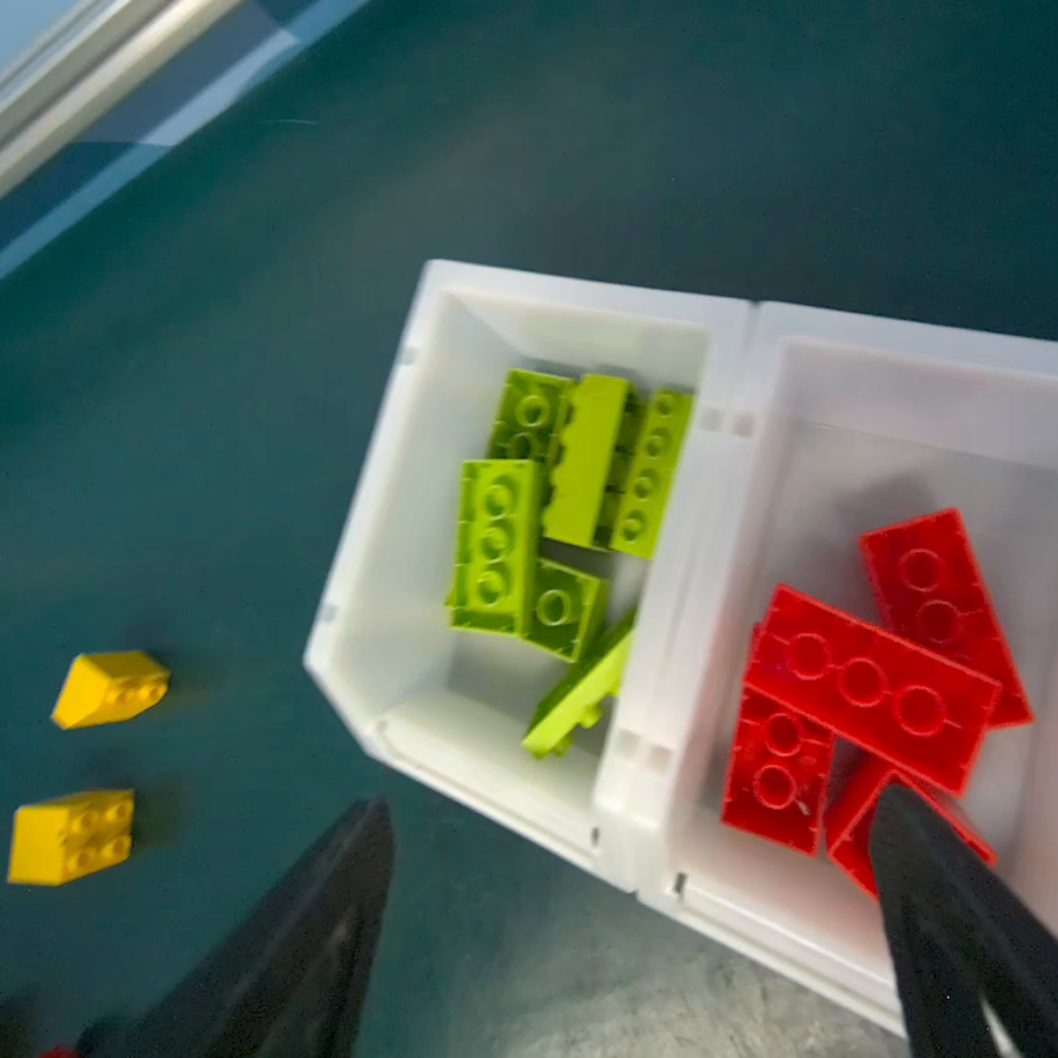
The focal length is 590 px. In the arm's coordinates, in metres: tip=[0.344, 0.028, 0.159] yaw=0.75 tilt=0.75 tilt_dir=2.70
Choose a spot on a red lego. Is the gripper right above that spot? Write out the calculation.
Red lego: pixel (854, 677)
Going straight down, the gripper lands at: (687, 746)
Error right in the image: about 0.045 m
Error up in the image: about 0.016 m
Image right, in the arm's axes = (cos(yaw), sin(yaw)) = (cos(0.75), sin(0.75)) = (0.732, 0.682)
Image up, in the arm's axes = (-sin(yaw), cos(yaw)) = (-0.682, 0.732)
Move = error right * image right + error up * image up = 0.045 * (0.732, 0.682) + 0.016 * (-0.682, 0.732) = (0.022, 0.042) m
Goal = tip + move = (0.344, 0.028) + (0.022, 0.042) = (0.366, 0.070) m
Length of the move = sqrt(0.022^2 + 0.042^2) = 0.047 m
Lined up (within 0.02 m)? 0.047 >= 0.02, so no
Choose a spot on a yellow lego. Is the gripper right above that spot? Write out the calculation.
Yellow lego: pixel (72, 831)
Going straight down, the gripper lands at: (687, 746)
Error right in the image: about -0.318 m
Error up in the image: about -0.063 m
Image right, in the arm's axes = (cos(yaw), sin(yaw)) = (cos(0.75), sin(0.75)) = (0.732, 0.682)
Image up, in the arm's axes = (-sin(yaw), cos(yaw)) = (-0.682, 0.732)
Move = error right * image right + error up * image up = -0.318 * (0.732, 0.682) + (-0.063) * (-0.682, 0.732) = (-0.190, -0.263) m
Goal = tip + move = (0.344, 0.028) + (-0.190, -0.263) = (0.154, -0.235) m
Length of the move = sqrt((-0.190)^2 + (-0.263)^2) = 0.324 m
Lined up (within 0.02 m)? 0.324 >= 0.02, so no
